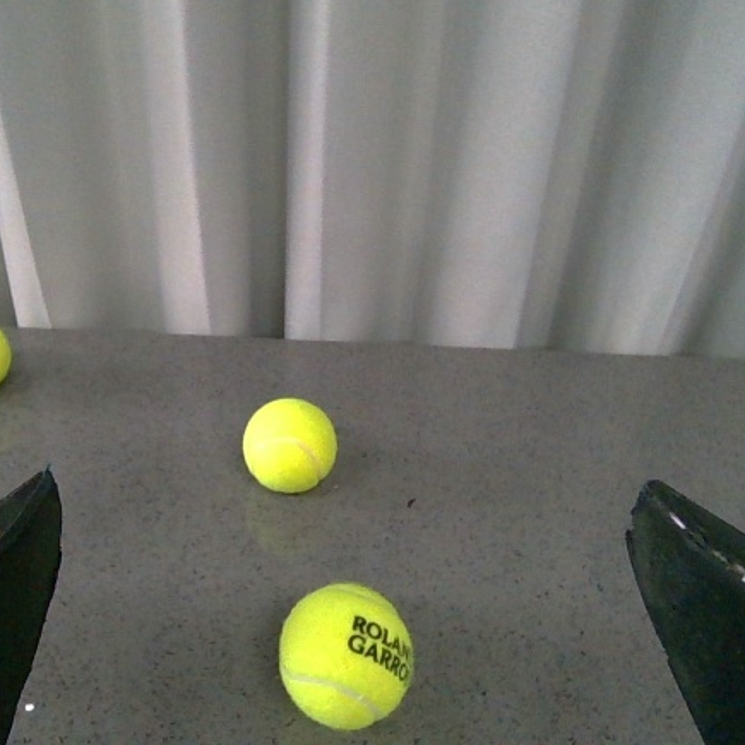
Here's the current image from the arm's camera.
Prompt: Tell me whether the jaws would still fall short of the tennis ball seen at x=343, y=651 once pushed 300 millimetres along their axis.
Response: no

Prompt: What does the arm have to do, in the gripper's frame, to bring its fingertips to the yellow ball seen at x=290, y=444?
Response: left: 1 millimetre, down: 224 millimetres and forward: 293 millimetres

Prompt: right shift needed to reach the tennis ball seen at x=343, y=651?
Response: yes

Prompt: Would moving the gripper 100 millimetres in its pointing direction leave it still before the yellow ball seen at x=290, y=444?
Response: yes

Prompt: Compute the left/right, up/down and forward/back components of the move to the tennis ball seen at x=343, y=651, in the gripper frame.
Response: right: 22 millimetres, down: 218 millimetres and forward: 129 millimetres

